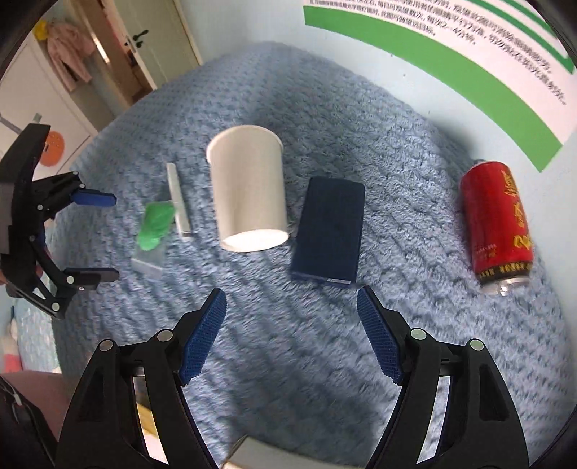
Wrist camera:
Looking through the camera, the spot at pixel (223, 412) is about five inches away.
The photo places the spot at pixel (194, 216) at a depth of eight inches.
The estimated depth of the spot at pixel (268, 227) from the camera is six inches.
In camera coordinates, the spot at pixel (309, 332) has a depth of six inches.
